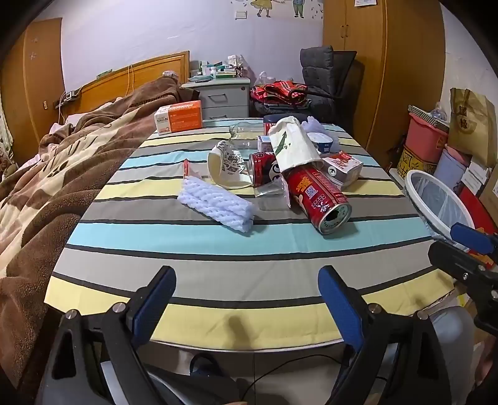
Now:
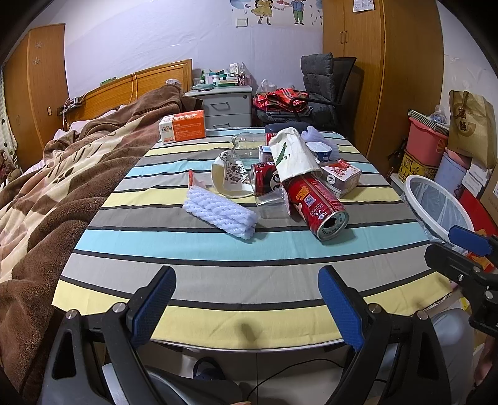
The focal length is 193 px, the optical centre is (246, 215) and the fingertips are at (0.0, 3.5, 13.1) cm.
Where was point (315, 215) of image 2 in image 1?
[317, 207]
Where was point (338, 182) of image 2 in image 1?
[340, 174]
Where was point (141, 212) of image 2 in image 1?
[135, 204]
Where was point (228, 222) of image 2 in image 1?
[225, 214]
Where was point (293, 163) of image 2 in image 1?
[294, 153]
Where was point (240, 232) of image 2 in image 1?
[238, 224]
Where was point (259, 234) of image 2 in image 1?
[257, 227]
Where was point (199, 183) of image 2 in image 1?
[195, 174]
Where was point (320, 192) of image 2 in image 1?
[322, 183]
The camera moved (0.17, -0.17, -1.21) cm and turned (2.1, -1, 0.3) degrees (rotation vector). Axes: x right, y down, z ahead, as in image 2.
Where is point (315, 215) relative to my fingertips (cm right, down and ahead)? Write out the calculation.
Match in image 1: (317, 207)
Lens distortion: small
Without the rotation = (317, 207) rotated by (-2.1, 1, -0.3) degrees = (321, 214)
Shift in x = 321 - 315 = 6 px, too small to triangulate
Estimated depth: about 20.9 cm
Right of the camera: about 7.9 cm
Down from the camera: about 0.0 cm
From the fingertips = (right, down, depth) - fingertips = (7.9, 0.0, 20.9) - (0.0, 3.5, 13.1) = (7.9, -3.5, 7.8) cm
Between the fingers? no
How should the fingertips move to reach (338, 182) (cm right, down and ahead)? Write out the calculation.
Match in image 1: (340, 174)
Lens distortion: too large to triangulate
Estimated depth: about 27.7 cm
Right of the camera: about 14.7 cm
Down from the camera: about -5.2 cm
From the fingertips = (right, down, depth) - fingertips = (14.7, -5.2, 27.7) - (0.0, 3.5, 13.1) = (14.7, -8.7, 14.6) cm
Between the fingers? no
